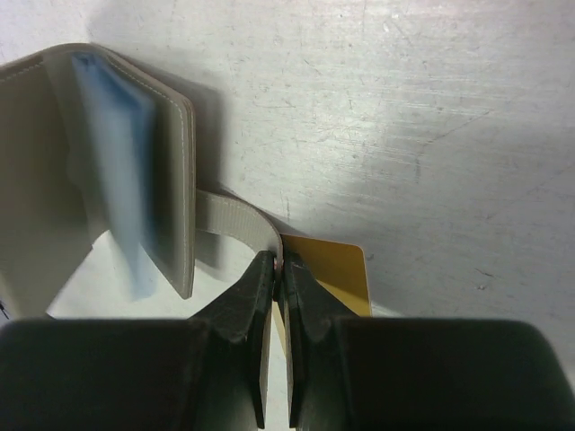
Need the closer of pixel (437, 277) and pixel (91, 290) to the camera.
Pixel (437, 277).
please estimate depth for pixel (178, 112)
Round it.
12 cm.
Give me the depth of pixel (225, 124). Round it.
13 cm.
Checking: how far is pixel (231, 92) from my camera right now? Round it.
13 cm.
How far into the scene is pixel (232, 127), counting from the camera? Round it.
13 cm.
